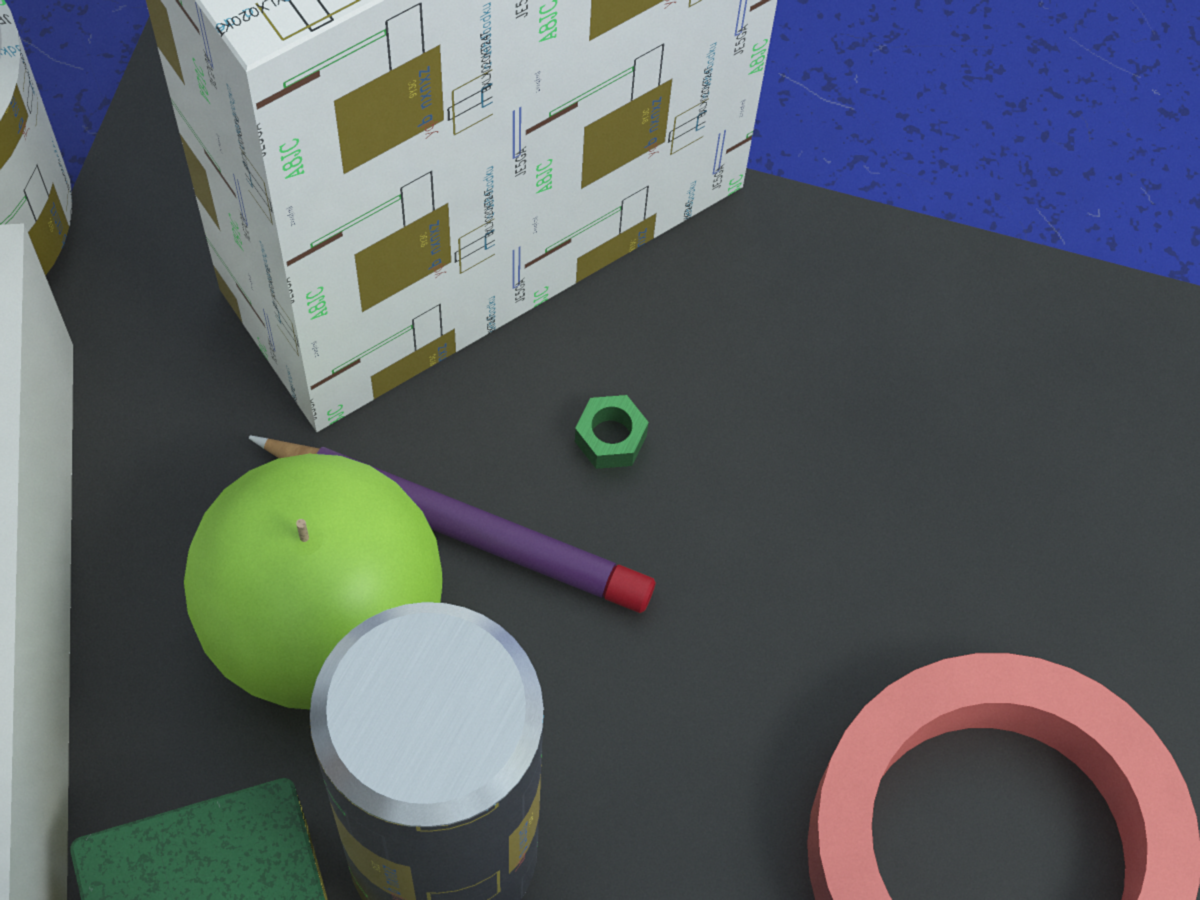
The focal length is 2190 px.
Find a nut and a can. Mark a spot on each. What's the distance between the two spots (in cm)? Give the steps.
Nut: at (616, 413), depth ~ 66.9 cm
Can: at (432, 755), depth ~ 49.1 cm
Offset across the image ~ 9.0 cm
Depth offset = 66.9 - 49.1 = 17.8 cm
Distance = sqrt(offset across the image**2 + depth offset**2) = sqrt(9.0**2 + 17.8**2) = 19.9 cm
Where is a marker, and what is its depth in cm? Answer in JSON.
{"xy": [509, 539], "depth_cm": 64.5}
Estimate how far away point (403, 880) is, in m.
0.540
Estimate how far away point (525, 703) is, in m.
0.497
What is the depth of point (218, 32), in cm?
49.6
